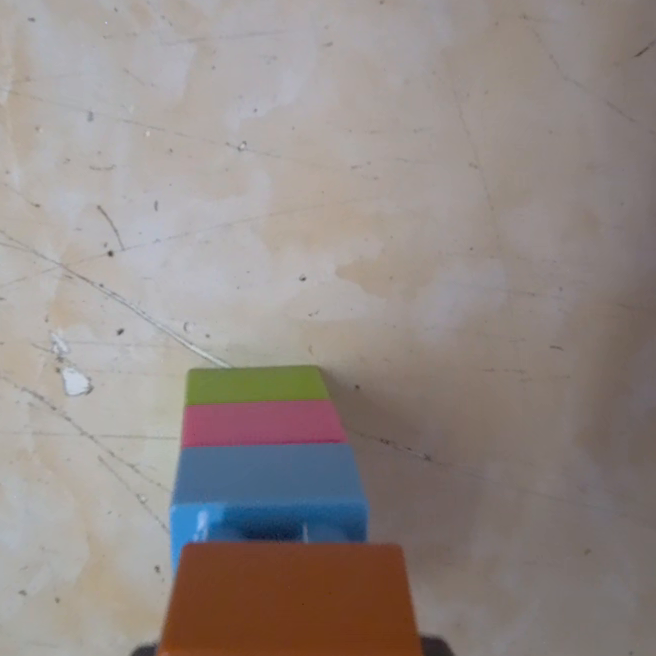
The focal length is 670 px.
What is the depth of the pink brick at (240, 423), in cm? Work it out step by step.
Real size ≈ 3.1 cm
Edge pixels: (183, 425), (339, 421)
Size in pixels = √((339 - 183)² + (425 - 421)²) = 156 px
Distance from the camera = focal length · real size / size in pixels = 670 · 3.1 / 156 = 13.3 cm
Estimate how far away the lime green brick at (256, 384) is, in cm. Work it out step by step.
Real size ≈ 3.1 cm
Edge pixels: (186, 387), (323, 382)
Size in pixels = √((323 - 186)² + (387 - 382)²) = 137 px
Distance from the camera = focal length · real size / size in pixels = 670 · 3.1 / 137 = 15.2 cm
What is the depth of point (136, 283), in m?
0.153
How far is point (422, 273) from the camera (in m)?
0.160
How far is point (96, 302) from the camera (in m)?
0.153
